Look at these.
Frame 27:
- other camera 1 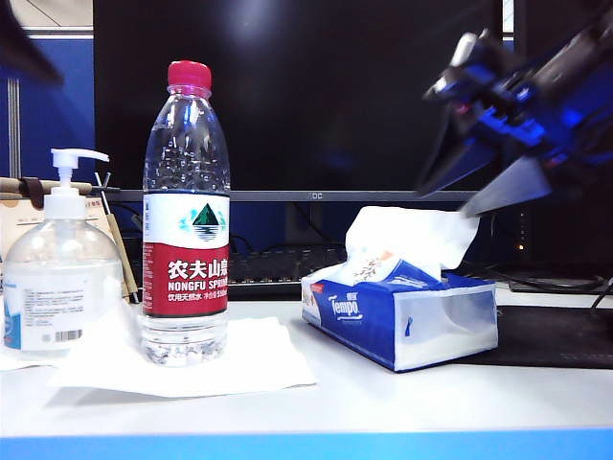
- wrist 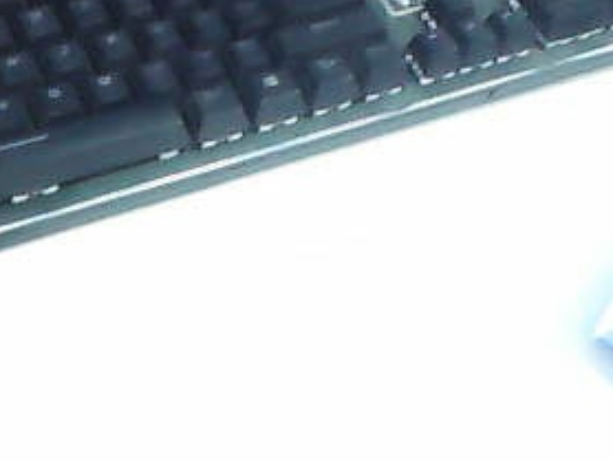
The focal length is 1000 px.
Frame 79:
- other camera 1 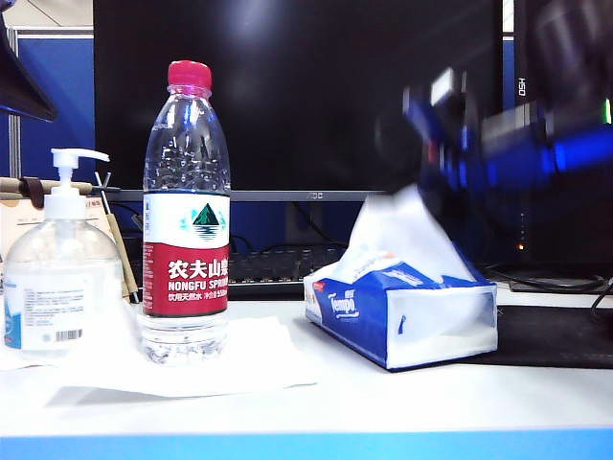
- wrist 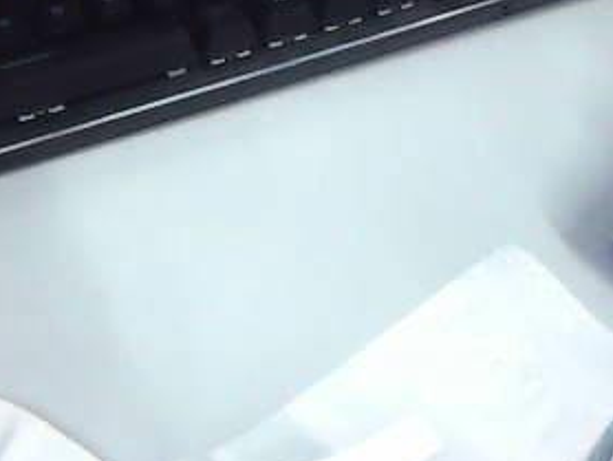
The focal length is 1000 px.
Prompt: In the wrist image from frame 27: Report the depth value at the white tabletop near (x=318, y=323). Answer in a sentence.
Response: That's 36.4cm.

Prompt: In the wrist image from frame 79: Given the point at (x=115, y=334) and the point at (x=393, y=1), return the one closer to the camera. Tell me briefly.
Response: The point at (x=115, y=334).

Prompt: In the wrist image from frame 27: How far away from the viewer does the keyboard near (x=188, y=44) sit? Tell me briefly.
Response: About 38.7cm.

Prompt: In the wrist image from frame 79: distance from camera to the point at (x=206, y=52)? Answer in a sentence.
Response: I'd estimate 36.0cm.

